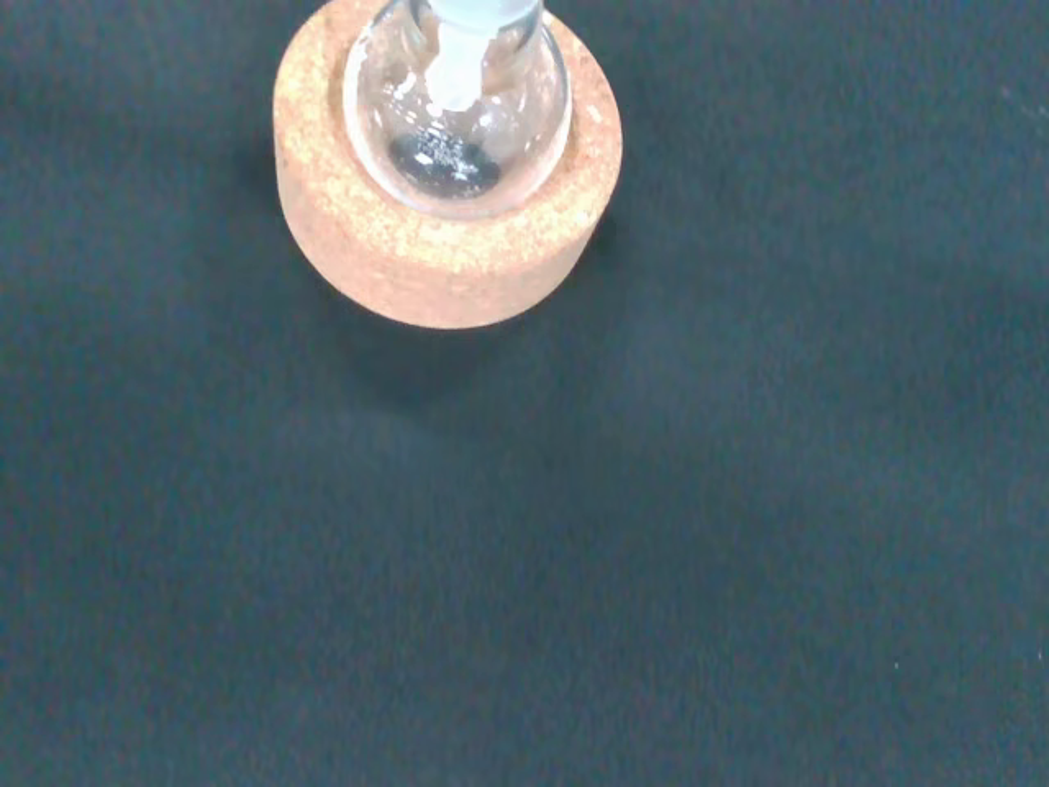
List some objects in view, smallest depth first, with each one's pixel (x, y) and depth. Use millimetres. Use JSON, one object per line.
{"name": "clear glass flask", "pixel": [456, 109], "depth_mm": 210}
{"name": "cork ring stand", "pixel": [400, 263], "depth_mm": 213}

